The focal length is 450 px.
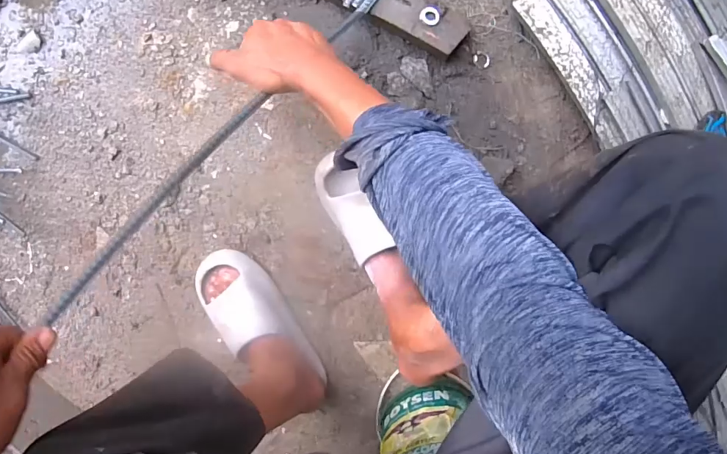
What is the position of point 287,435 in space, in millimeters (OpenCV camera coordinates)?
(-128, 371, 737)

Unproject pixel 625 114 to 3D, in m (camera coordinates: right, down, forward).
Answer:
(0.371, -0.161, 0.542)

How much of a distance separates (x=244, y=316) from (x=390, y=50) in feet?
1.426

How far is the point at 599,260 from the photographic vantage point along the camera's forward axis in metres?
0.250

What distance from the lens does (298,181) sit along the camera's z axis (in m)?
0.642

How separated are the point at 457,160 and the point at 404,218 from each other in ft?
0.182

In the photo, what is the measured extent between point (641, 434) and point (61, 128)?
83.5cm

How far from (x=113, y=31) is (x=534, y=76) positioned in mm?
653

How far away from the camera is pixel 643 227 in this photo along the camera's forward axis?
0.204 metres

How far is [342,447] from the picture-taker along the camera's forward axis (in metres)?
0.731

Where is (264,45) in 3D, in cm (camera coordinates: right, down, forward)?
(-9.1, -18.0, 41.0)

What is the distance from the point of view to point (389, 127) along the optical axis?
328 mm

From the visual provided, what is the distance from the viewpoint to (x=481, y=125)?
24.43 inches

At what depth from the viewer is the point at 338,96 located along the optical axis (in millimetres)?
362

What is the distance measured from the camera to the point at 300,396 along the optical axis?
1.952 feet

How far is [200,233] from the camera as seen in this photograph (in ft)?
2.191
